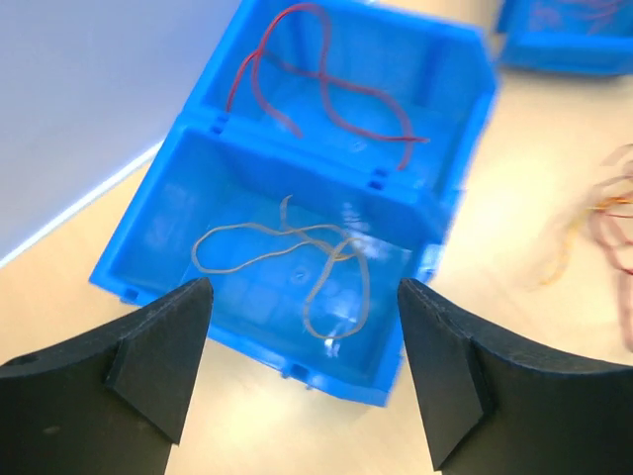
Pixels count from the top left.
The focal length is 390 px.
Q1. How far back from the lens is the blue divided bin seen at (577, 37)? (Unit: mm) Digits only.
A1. 367

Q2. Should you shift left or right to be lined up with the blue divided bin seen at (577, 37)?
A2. right

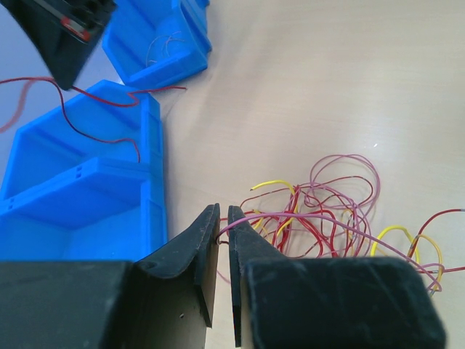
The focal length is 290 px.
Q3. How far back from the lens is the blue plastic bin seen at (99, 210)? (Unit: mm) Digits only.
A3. 436

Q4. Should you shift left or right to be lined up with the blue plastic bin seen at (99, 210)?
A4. left

